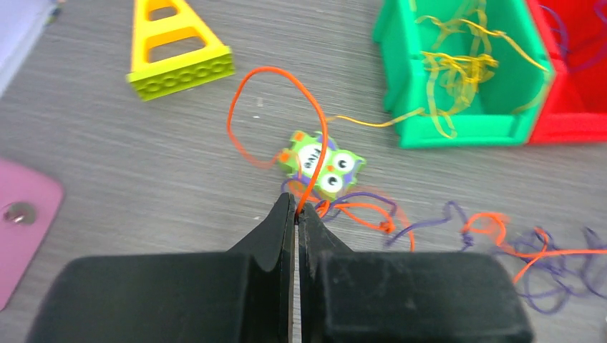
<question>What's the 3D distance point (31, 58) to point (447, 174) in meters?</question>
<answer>Approximately 0.436 meters</answer>
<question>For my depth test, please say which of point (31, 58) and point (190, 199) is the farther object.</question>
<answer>Point (31, 58)</answer>
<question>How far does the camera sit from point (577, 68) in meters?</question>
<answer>Approximately 0.344 meters</answer>
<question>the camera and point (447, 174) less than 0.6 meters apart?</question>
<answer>Yep</answer>
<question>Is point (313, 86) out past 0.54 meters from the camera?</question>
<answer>Nope</answer>
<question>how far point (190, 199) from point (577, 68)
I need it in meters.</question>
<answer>Approximately 0.436 meters</answer>
